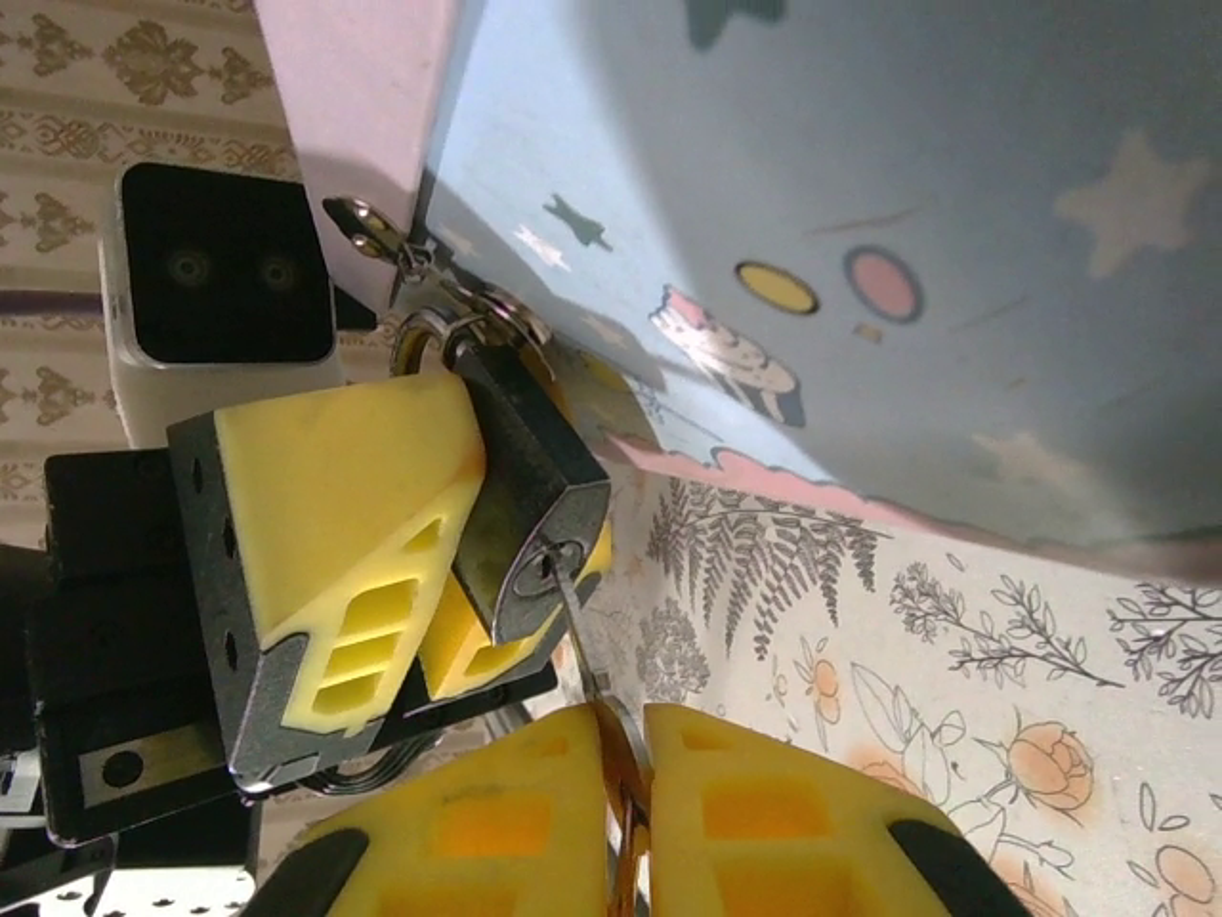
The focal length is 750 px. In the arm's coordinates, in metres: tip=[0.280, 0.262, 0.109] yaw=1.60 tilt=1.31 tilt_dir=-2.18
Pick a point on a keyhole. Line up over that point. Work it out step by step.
Keyhole: at (548, 564)
Where the gripper would land: (1167, 693)
Offset right in the picture: about -0.007 m
Offset up in the picture: about 0.022 m
Picture right, in the arm's axes = (cos(yaw), sin(yaw)) = (cos(1.60), sin(1.60)) = (-0.029, 1.000)
Picture up, in the arm's axes = (-sin(yaw), cos(yaw)) = (-1.000, -0.029)
Move = offset right * picture right + offset up * picture up = -0.007 * (-0.029, 1.000) + 0.022 * (-1.000, -0.029) = (-0.022, -0.008) m
New position = tip + move = (0.280, 0.262) + (-0.022, -0.008) = (0.258, 0.254) m
Length of the move = sqrt((-0.022)^2 + (-0.008)^2) = 0.023 m
Already lined up (within 0.02 m)? 0.023 >= 0.02, so no
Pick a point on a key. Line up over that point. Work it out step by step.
Key: at (615, 749)
Where the gripper would land: (1167, 693)
Offset right in the picture: about 0.012 m (measured in the arm's xy plane; from this camera angle, the point appears left of the landing spot)
Offset up in the picture: about 0.002 m
Picture right, in the arm's axes = (cos(yaw), sin(yaw)) = (cos(1.60), sin(1.60)) = (-0.029, 1.000)
Picture up, in the arm's axes = (-sin(yaw), cos(yaw)) = (-1.000, -0.029)
Move = offset right * picture right + offset up * picture up = 0.012 * (-0.029, 1.000) + 0.002 * (-1.000, -0.029) = (-0.002, 0.012) m
New position = tip + move = (0.280, 0.262) + (-0.002, 0.012) = (0.278, 0.274) m
Length of the move = sqrt((-0.002)^2 + 0.012^2) = 0.012 m
Already lined up (within 0.02 m)? 0.012 < 0.02, so yes
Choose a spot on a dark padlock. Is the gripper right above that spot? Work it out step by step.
Dark padlock: at (520, 501)
Where the gripper would land: (1167, 693)
Offset right in the picture: about 0.000 m
Offset up in the picture: about 0.030 m
Picture right, in the arm's axes = (cos(yaw), sin(yaw)) = (cos(1.60), sin(1.60)) = (-0.029, 1.000)
Picture up, in the arm's axes = (-sin(yaw), cos(yaw)) = (-1.000, -0.029)
Move = offset right * picture right + offset up * picture up = 0.000 * (-0.029, 1.000) + 0.030 * (-1.000, -0.029) = (-0.030, -0.001) m
New position = tip + move = (0.280, 0.262) + (-0.030, -0.001) = (0.250, 0.261) m
Length of the move = sqrt((-0.030)^2 + (-0.001)^2) = 0.030 m
Lined up (within 0.02 m)? 0.030 >= 0.02, so no
